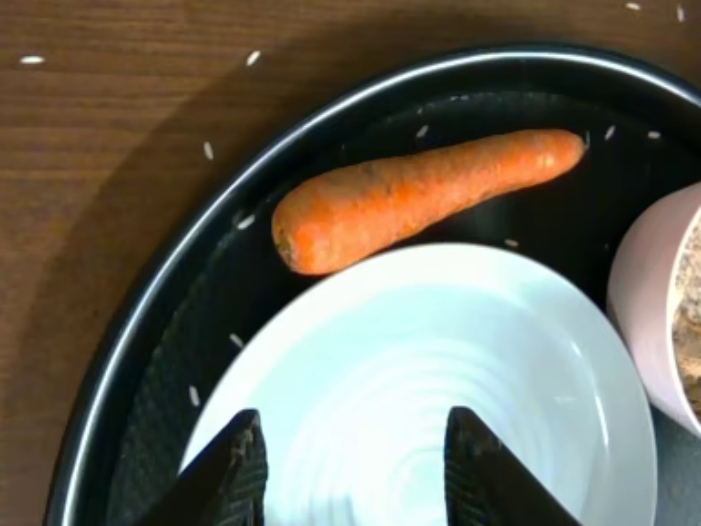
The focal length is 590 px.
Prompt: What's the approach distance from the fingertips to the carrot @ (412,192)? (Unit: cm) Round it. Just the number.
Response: 11

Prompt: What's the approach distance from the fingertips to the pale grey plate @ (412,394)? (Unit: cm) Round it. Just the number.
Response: 10

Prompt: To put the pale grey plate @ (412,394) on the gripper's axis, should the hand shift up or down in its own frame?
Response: down

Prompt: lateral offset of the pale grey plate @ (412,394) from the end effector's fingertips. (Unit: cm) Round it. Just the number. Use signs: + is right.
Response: 2

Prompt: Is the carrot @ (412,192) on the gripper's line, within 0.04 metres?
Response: yes

